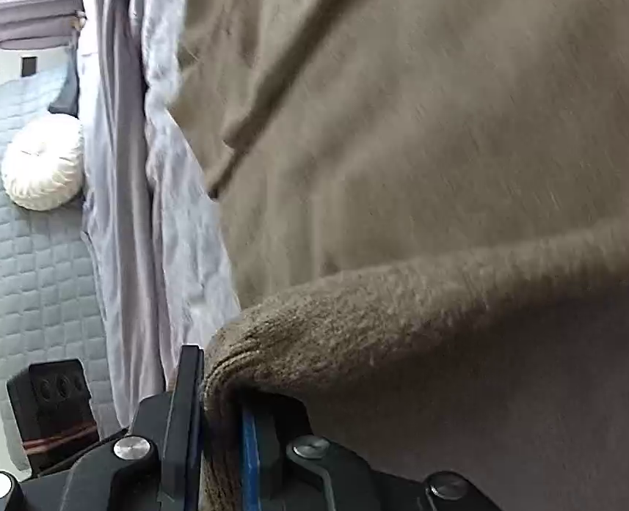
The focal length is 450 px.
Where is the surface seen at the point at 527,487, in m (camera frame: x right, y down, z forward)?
(0.077, 0.078, 0.128)

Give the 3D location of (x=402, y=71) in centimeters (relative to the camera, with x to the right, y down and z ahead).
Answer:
(4.0, -7.6, 17.7)

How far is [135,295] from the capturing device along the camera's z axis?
81.4 centimetres

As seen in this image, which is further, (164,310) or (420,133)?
(164,310)

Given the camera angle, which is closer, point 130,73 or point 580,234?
point 580,234

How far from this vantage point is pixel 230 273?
452mm

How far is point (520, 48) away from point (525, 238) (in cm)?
6.1

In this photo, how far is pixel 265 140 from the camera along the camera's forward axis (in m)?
0.32

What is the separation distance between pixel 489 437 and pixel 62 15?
104.32 inches

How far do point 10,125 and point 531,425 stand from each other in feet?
6.75

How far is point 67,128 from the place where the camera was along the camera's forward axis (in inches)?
56.84

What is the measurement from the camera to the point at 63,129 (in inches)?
56.53

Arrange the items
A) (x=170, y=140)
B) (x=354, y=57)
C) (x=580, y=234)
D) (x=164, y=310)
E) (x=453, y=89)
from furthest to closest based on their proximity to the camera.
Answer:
(x=164, y=310) → (x=170, y=140) → (x=354, y=57) → (x=453, y=89) → (x=580, y=234)

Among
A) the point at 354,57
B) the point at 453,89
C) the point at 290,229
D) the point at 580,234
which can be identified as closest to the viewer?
the point at 580,234

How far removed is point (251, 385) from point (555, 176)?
0.349 ft

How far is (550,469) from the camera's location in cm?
12.1

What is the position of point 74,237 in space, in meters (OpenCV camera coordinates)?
(-0.800, -0.058, 1.360)

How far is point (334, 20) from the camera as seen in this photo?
215 millimetres

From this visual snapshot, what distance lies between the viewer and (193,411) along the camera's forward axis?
3.36 inches

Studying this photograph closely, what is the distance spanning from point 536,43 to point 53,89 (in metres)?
2.05

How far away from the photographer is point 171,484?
69mm

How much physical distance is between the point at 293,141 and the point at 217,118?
0.500ft

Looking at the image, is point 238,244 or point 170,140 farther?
point 170,140
